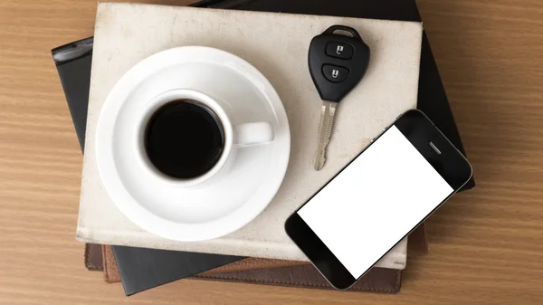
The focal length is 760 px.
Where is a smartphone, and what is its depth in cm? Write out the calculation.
Pixel: (377, 198)
Endpoints: (310, 260), (446, 138)
Size in pixels = √((446 - 310)² + (260 - 138)²) = 183 px
True size ≈ 11.9 cm
Depth = focal length × true size / size in pixels = 760 × 11.9 / 183 = 49.4 cm
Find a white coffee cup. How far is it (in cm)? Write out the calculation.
Pixel: (227, 127)
Endpoints: (135, 134), (272, 136)
Size in pixels = √((272 - 135)² + (136 - 134)²) = 137 px
True size ≈ 7.9 cm
Depth = focal length × true size / size in pixels = 760 × 7.9 / 137 = 43.8 cm
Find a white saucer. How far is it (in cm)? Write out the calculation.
Pixel: (206, 196)
Endpoints: (168, 238), (217, 50)
Size in pixels = √((217 - 168)² + (238 - 50)²) = 194 px
True size ≈ 12.0 cm
Depth = focal length × true size / size in pixels = 760 × 12.0 / 194 = 47.0 cm
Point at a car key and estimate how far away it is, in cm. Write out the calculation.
Pixel: (335, 76)
Endpoints: (317, 168), (344, 25)
Size in pixels = √((344 - 317)² + (168 - 25)²) = 146 px
True size ≈ 9.2 cm
Depth = focal length × true size / size in pixels = 760 × 9.2 / 146 = 47.9 cm
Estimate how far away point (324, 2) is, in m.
0.533
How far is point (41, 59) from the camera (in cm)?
56.2
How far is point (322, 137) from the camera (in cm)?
48.7
